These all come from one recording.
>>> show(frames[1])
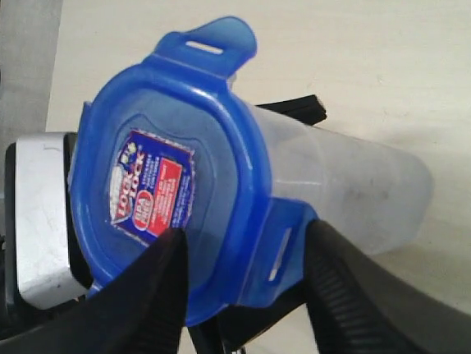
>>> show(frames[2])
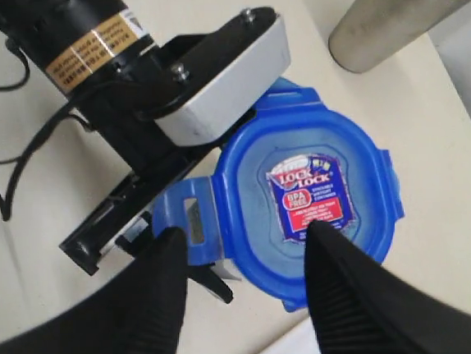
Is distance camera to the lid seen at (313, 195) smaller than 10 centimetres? No.
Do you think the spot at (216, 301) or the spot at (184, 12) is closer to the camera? The spot at (216, 301).
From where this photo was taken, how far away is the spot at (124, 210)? 21.4 centimetres.
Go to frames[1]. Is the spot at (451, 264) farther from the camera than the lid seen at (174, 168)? Yes.
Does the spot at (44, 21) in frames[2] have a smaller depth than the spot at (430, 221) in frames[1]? Yes.
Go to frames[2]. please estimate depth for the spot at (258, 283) 17.5 centimetres.
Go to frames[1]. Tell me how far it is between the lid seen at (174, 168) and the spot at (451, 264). 19.5 centimetres.
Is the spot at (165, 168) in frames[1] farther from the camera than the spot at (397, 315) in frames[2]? Yes.
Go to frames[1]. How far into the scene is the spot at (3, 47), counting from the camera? 234.0 centimetres.
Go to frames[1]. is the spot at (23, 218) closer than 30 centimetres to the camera Yes.
